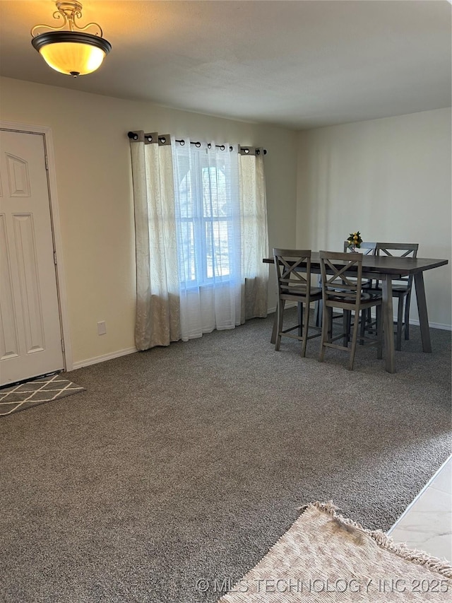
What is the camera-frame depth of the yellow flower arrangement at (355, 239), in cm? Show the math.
Opposite edges: (354, 232), (354, 250)
True span across the view ≈ 18.6 cm
Apparent span = 250 - 232 = 18 px
Focal length ≈ 450 px
Distance from the camera = focal length · true span / apparent span = 450 · 18.6 / 18 = 465.0 cm
